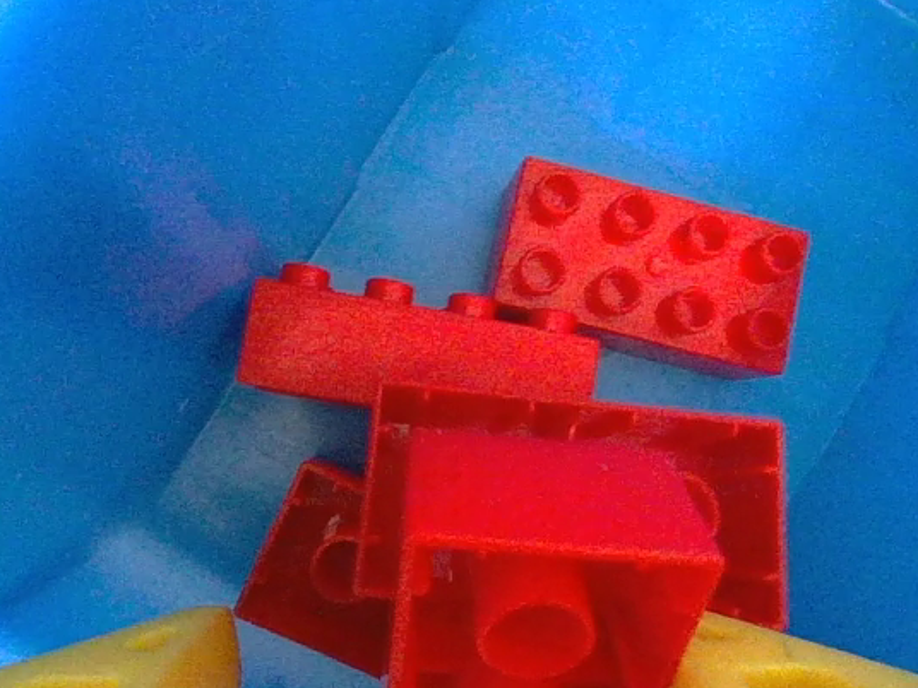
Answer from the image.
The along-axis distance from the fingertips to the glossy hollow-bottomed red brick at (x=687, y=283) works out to 6.4 cm.
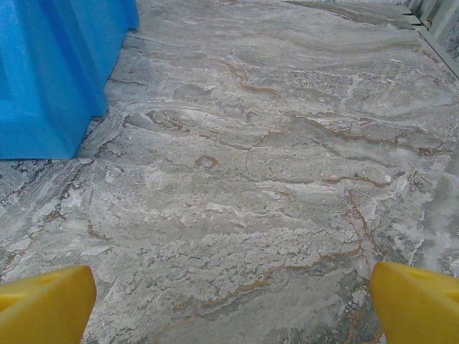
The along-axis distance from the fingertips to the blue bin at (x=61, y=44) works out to 10.9 cm.
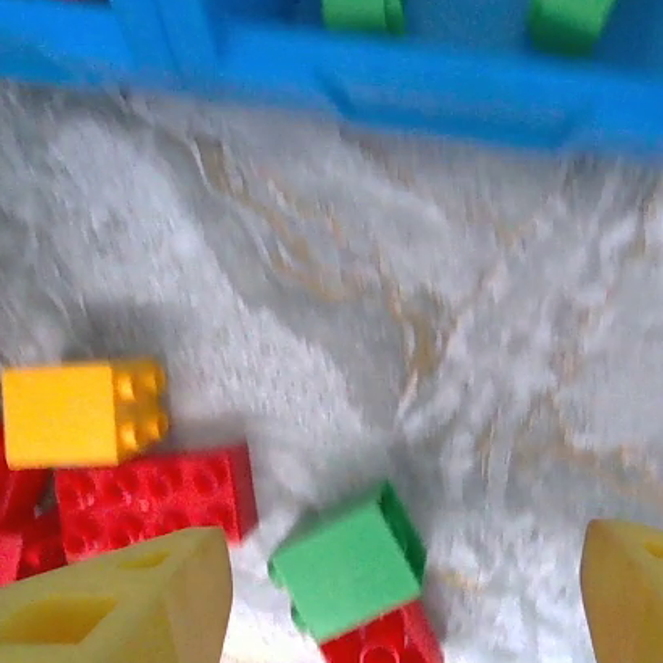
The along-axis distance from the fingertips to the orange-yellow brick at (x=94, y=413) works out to 10.0 cm.
